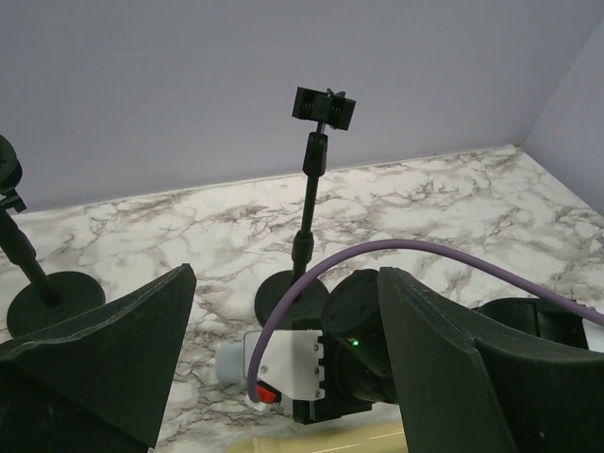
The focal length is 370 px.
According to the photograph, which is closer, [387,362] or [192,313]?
[387,362]

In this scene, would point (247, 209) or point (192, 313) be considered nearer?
point (192, 313)

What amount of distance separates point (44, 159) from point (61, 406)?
61.2cm

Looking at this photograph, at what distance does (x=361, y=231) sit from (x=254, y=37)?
1.150ft

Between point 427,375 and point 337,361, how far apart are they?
24.5 centimetres

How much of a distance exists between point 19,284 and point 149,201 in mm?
222

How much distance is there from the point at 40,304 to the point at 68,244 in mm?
118

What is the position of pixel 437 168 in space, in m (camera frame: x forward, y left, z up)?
(0.809, -0.292, 0.137)

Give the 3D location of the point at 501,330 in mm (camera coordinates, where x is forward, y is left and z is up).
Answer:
(84, -45, -23)

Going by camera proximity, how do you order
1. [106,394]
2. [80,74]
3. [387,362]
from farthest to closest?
[80,74] → [387,362] → [106,394]

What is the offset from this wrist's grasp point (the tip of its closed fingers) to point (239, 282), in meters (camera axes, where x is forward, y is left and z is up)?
(0.397, 0.090, -0.057)

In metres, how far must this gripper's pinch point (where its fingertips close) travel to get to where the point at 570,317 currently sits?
0.196

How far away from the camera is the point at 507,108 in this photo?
82.6 centimetres

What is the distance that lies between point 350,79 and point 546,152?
571 mm

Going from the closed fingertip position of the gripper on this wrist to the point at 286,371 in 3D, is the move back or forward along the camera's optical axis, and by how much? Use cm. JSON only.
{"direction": "forward", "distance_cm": 15.1}

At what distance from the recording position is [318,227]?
0.641 metres

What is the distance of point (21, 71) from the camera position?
1.519ft

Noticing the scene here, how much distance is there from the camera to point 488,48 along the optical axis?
689 mm

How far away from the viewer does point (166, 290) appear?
0.119 meters

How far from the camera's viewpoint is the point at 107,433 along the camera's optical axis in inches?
3.27

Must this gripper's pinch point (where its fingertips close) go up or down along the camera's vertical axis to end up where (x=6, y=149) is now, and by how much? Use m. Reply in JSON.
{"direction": "up", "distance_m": 0.103}

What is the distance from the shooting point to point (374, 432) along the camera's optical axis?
39.8cm

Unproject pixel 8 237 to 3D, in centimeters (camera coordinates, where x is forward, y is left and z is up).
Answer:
(37.1, 30.1, -0.6)

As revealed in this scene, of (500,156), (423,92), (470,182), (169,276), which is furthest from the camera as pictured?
(500,156)

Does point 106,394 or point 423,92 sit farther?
point 423,92

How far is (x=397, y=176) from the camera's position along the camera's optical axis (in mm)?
770

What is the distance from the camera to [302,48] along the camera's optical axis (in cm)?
56.9
